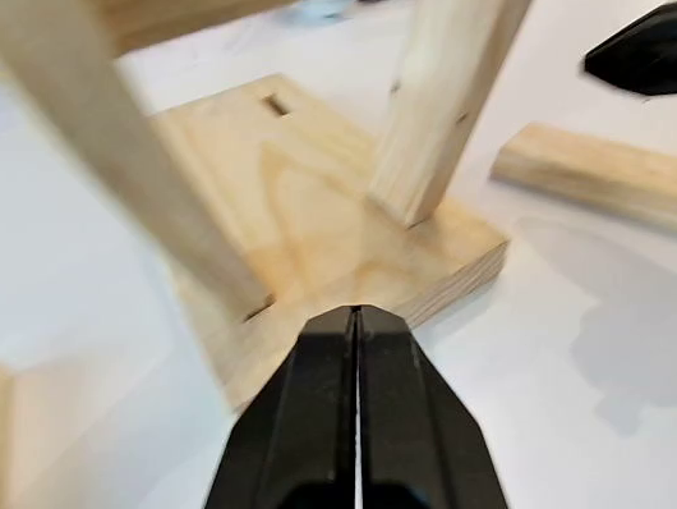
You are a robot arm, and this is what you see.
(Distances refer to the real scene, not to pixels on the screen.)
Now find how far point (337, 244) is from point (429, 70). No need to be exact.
A string stretched from point (429, 70) to point (337, 244) would measure 8 centimeters.
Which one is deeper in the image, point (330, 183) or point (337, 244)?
When point (337, 244) and point (330, 183) are compared by camera distance, the farther is point (330, 183).
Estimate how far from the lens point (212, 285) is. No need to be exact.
The z-distance from the camera to point (212, 285) is 14 centimeters.
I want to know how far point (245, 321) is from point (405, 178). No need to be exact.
Point (405, 178) lies at a distance from point (245, 321) of about 9 centimeters.
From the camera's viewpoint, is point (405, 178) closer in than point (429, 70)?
no
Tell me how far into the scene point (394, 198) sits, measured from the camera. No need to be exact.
The estimated depth of point (394, 198) from the camera is 19 centimeters.
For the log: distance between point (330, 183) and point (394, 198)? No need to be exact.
The direct distance between point (330, 183) and point (394, 198) works out to 4 centimeters.
